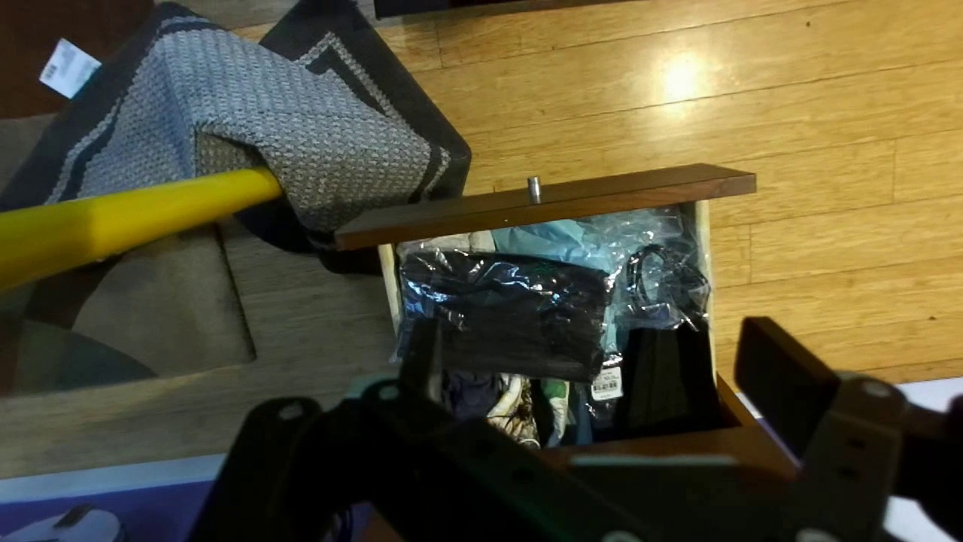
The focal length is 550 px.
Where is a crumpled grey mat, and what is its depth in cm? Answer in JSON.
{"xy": [301, 143], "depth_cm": 99.7}
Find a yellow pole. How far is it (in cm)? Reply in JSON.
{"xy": [151, 214], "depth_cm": 68.3}
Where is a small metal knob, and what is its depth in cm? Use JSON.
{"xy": [534, 190], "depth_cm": 49.6}
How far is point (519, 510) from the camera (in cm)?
7.7
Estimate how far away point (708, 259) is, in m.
0.503
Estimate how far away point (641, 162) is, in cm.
114.7
